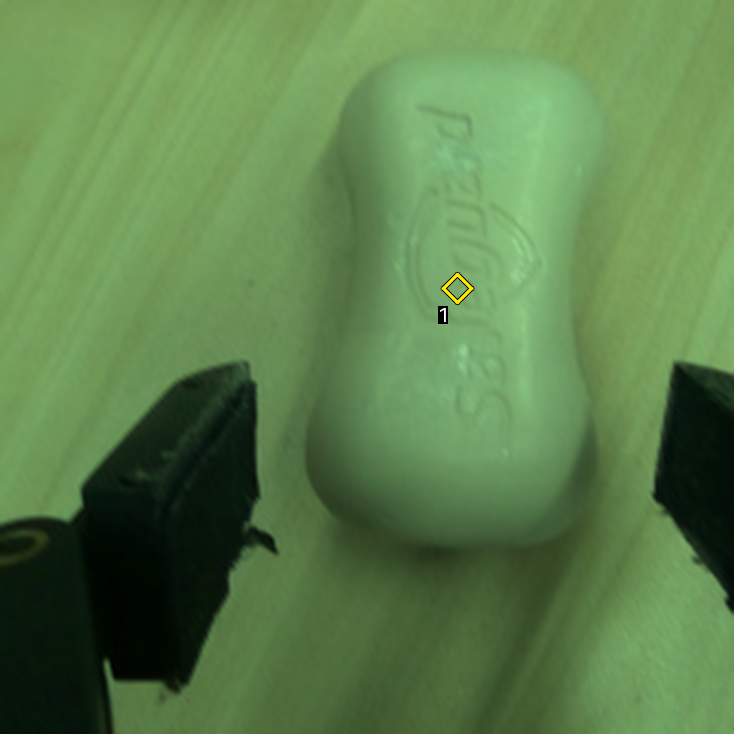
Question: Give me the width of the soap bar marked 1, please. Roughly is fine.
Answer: 0.04 m

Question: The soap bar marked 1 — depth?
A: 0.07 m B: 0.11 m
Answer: B

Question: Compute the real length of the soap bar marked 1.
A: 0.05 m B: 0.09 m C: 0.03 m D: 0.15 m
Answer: B

